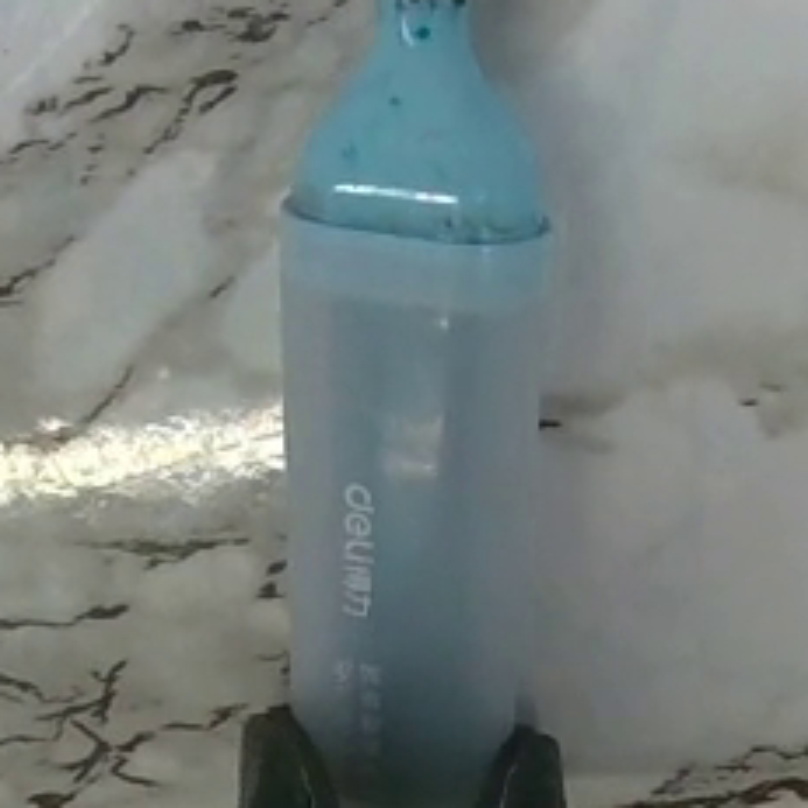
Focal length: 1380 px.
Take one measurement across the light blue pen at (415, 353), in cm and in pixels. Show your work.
True size ≈ 2.2 cm
Edge pixels: (285, 353), (540, 353)
Apparent size = 540 - 285 = 255 px
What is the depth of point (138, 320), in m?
0.133
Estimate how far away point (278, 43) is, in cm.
11.9
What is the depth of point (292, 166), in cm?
12.4
